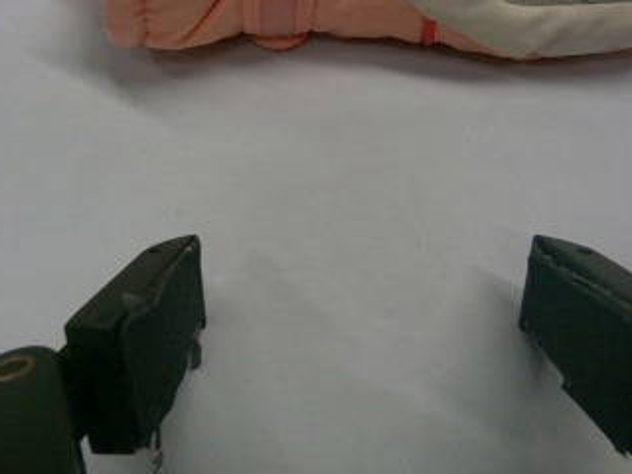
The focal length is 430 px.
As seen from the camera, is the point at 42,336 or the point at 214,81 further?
the point at 214,81

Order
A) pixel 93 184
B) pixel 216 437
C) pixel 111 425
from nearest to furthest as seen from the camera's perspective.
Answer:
1. pixel 111 425
2. pixel 216 437
3. pixel 93 184

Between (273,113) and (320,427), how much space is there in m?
0.097

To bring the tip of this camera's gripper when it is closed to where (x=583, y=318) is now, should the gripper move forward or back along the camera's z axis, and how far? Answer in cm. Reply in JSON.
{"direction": "back", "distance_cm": 4.0}

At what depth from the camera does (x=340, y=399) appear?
103 mm

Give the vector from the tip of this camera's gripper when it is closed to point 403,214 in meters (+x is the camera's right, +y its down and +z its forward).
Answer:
(0.014, -0.013, 0.014)

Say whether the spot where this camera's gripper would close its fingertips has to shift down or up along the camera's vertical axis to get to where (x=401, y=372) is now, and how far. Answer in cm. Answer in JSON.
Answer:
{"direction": "down", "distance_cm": 2.7}

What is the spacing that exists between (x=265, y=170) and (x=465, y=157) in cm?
6.3

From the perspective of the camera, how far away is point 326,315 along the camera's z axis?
0.367 feet

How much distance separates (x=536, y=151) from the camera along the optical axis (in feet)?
0.450

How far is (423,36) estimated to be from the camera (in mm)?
154

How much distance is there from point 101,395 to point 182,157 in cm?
8.9

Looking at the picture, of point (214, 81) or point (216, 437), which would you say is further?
point (214, 81)

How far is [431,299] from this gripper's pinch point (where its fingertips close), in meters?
0.022

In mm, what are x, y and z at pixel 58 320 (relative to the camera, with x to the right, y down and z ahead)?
(-65, 21, 110)

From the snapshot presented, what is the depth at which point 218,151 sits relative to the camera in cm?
13.6

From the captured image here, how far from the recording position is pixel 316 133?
14.0cm

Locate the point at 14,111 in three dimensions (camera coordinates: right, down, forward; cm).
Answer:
(-10.0, -4.2, 14.4)

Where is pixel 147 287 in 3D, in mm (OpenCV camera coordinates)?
(-27, 8, 70)

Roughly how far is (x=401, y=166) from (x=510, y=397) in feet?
0.235

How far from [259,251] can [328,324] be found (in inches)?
1.11

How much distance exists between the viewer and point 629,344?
0.203 ft

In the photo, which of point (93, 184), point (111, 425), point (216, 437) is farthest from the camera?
point (93, 184)

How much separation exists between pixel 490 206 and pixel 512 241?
0.013 meters

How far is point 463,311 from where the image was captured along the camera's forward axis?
0.113 meters

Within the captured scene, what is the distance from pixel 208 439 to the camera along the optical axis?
9.8 centimetres

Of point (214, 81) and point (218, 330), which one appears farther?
point (214, 81)
